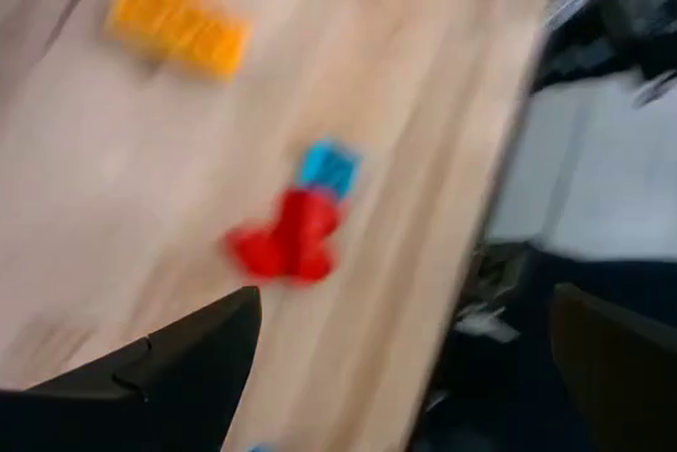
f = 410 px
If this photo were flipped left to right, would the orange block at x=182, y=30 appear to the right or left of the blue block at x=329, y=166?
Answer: Right.
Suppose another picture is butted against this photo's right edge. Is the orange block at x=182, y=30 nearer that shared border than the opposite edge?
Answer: No.
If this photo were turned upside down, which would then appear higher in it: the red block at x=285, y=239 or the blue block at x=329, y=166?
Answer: The red block.
